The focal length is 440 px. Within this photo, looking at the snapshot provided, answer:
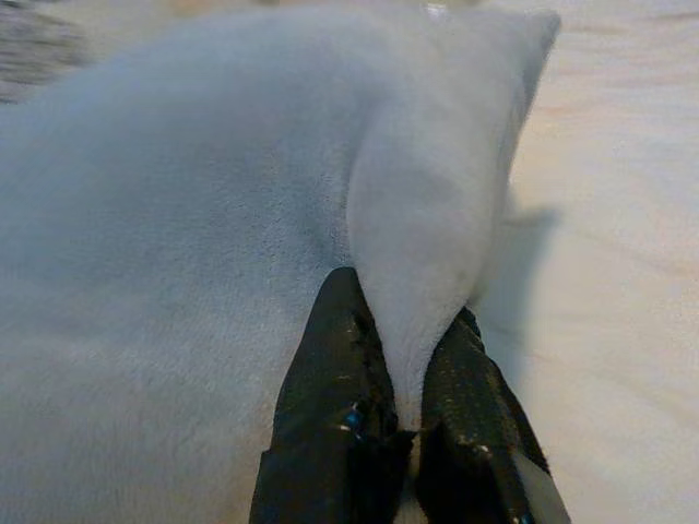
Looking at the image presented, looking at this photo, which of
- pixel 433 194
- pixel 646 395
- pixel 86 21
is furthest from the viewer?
pixel 86 21

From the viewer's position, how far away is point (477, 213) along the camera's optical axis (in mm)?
85

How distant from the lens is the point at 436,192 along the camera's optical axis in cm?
8.9

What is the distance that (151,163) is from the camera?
0.116 metres

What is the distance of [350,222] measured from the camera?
96 mm

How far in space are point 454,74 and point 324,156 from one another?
5.3 centimetres

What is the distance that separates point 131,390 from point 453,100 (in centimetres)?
10.3

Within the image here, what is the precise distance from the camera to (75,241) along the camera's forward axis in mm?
110

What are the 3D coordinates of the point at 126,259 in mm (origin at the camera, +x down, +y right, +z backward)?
(0, -53, -107)

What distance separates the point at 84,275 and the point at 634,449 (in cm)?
25.3

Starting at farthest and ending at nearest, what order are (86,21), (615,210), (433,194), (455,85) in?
(86,21)
(615,210)
(455,85)
(433,194)

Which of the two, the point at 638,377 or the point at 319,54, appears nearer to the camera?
the point at 319,54

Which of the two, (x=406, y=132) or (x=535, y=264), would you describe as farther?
(x=535, y=264)

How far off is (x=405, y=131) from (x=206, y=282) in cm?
5.8

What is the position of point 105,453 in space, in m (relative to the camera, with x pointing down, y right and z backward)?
(0.034, -0.043, -0.080)

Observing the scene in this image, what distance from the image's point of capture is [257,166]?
113 mm

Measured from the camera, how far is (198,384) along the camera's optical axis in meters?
0.087

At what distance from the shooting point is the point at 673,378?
24.3cm

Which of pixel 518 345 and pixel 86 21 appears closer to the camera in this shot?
pixel 518 345

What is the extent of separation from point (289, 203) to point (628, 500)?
218 millimetres

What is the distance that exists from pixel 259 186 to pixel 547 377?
0.224 metres

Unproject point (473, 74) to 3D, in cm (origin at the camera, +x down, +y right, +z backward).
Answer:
(-5.7, 3.8, -13.8)

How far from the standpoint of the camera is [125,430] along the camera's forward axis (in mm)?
82
